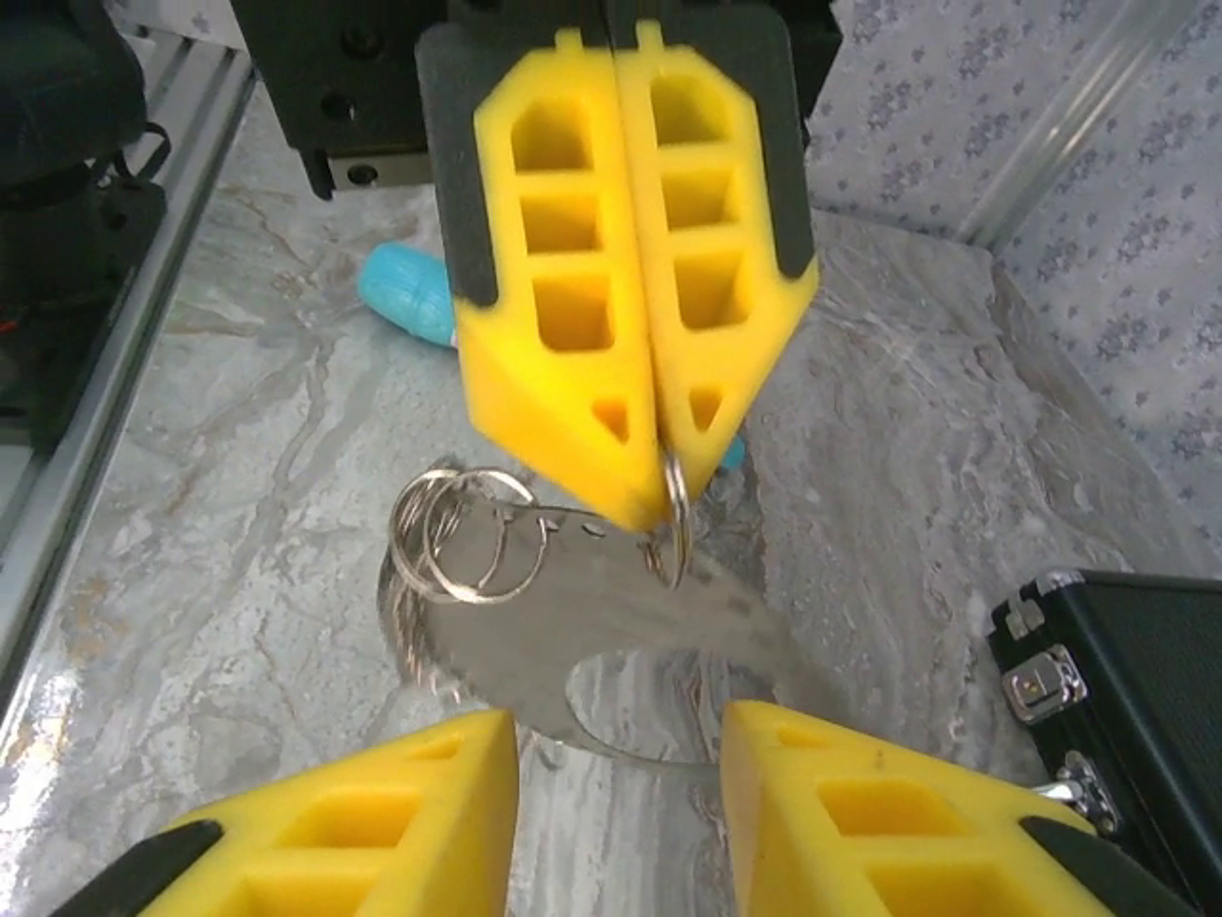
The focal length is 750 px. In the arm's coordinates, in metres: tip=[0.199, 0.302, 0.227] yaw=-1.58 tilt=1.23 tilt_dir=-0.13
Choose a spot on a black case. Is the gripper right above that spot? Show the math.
Black case: pixel (1110, 658)
Going straight down, the gripper lands: below the picture
Error right in the picture ≈ 0.289 m
Error up in the picture ≈ 0.131 m
Picture right, in the arm's axes = (cos(yaw), sin(yaw)) = (cos(-1.58), sin(-1.58)) = (-0.009, -1.000)
Picture up, in the arm's axes = (-sin(yaw), cos(yaw)) = (1.000, -0.009)
Move = error right × picture right + error up × picture up = 0.289 × (-0.009, -1.000) + 0.131 × (1.000, -0.009) = (0.128, -0.290) m
Target = tip + move = (0.199, 0.302) + (0.128, -0.290) = (0.327, 0.012) m
Length of the move = √(0.128² + (-0.290)²) = 0.317 m
Lined up (within 0.02 m)? 0.317 ≥ 0.02, so no
